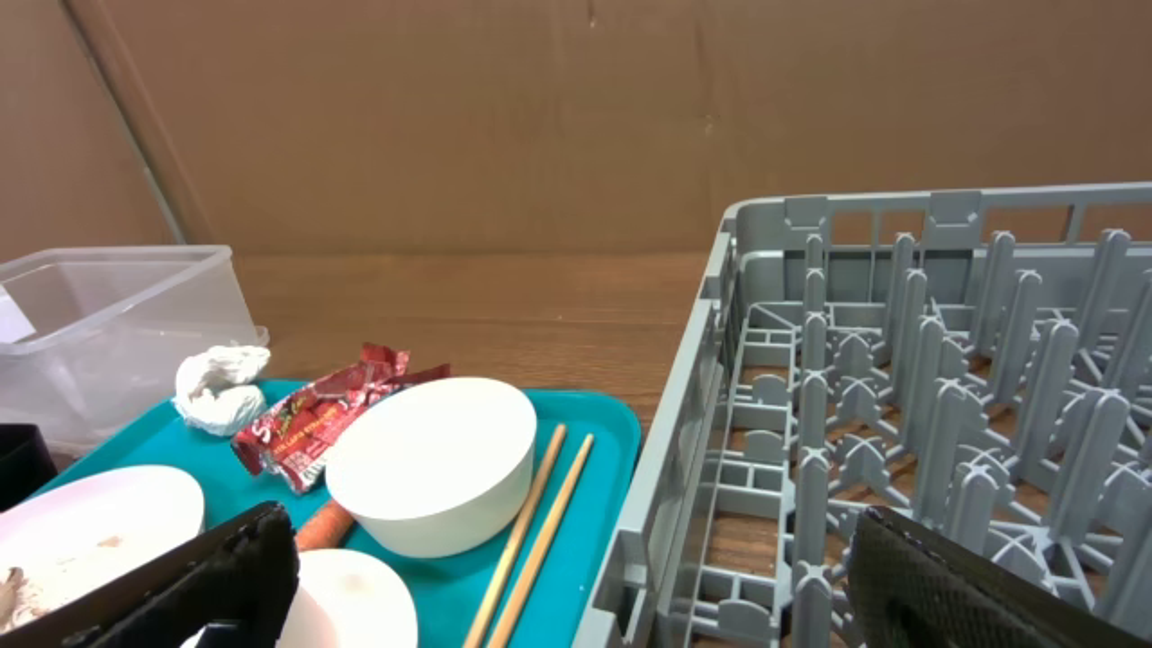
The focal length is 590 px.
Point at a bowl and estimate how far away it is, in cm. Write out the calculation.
Location: (429, 467)
Endpoints: (326, 468), (531, 468)
Apparent span = 531 − 326 = 205 px
Actual span ≈ 11.4 cm
Distance = focal length × actual span / apparent span = 590 × 11.4 / 205 = 32.8 cm
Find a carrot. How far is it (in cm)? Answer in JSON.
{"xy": [321, 533], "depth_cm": 31.9}
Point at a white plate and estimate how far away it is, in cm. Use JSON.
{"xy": [130, 510], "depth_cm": 37.7}
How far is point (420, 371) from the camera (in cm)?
46.1
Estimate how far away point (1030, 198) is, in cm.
37.2
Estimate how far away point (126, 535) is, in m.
0.36
